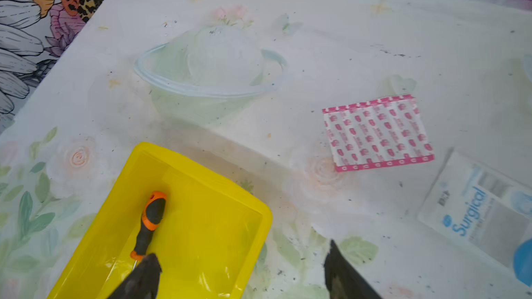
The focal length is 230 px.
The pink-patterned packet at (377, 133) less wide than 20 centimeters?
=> yes
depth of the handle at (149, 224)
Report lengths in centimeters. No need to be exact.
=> 29
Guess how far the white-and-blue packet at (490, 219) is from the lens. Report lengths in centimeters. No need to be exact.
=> 25
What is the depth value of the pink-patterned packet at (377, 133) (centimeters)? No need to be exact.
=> 30
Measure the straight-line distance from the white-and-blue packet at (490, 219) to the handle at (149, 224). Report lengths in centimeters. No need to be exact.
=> 39
